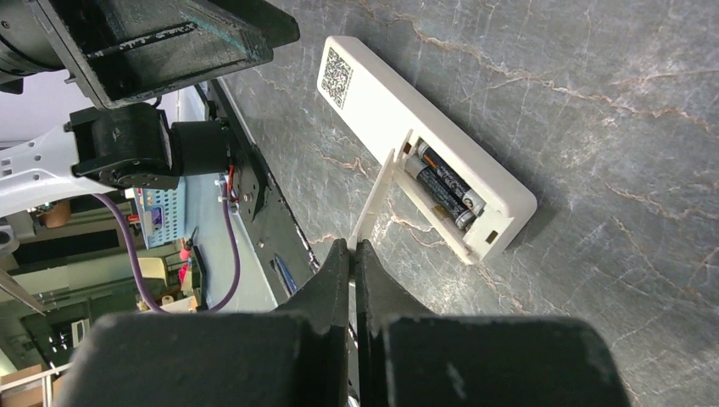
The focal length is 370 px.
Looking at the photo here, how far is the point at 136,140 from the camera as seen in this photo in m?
0.351

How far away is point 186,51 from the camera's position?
0.561 feet

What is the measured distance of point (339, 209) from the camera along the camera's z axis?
0.270 m

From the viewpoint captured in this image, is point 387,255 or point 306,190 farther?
point 306,190

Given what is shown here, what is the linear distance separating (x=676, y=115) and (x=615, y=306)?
0.065m

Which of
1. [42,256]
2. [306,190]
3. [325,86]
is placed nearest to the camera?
[325,86]

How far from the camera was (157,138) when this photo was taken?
14.47 inches

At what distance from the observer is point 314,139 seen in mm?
286

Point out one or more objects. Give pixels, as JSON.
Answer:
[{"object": "cover", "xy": [373, 199]}]

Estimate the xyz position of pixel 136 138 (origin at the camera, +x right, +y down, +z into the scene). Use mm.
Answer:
(-213, -64, 352)

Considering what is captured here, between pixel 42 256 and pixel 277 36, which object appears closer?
pixel 277 36

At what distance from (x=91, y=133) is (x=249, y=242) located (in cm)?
20.0

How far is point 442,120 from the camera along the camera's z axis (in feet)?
0.541

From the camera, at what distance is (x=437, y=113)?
0.169 m

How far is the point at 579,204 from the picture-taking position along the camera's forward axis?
0.430ft

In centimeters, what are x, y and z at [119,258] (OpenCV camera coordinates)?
(-299.5, 67.1, 456.7)

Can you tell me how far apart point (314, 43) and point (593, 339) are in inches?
10.59

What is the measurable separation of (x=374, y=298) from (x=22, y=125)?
0.752m
